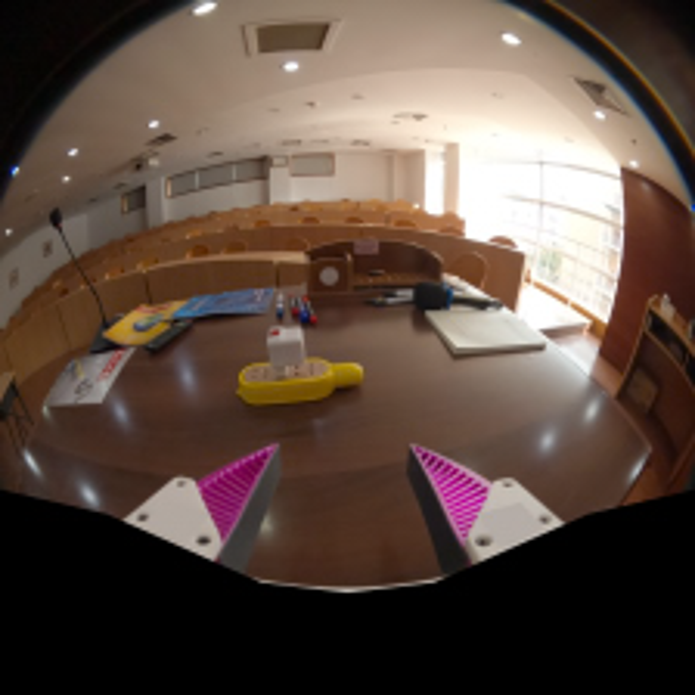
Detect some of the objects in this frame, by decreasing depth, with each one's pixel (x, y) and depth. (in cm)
1. wooden chair: [144, 265], 301.0 cm
2. wooden chair: [231, 246], 292.5 cm
3. wooden chair: [296, 243], 269.3 cm
4. wooden chair: [470, 268], 204.7 cm
5. blue booklet: [224, 302], 71.6 cm
6. wooden desk organizer: [349, 265], 71.5 cm
7. black microphone: [429, 296], 64.9 cm
8. yellow booklet: [144, 324], 60.3 cm
9. white notebook: [463, 330], 55.2 cm
10. yellow plastic bottle: [259, 386], 36.0 cm
11. small white box: [283, 342], 34.6 cm

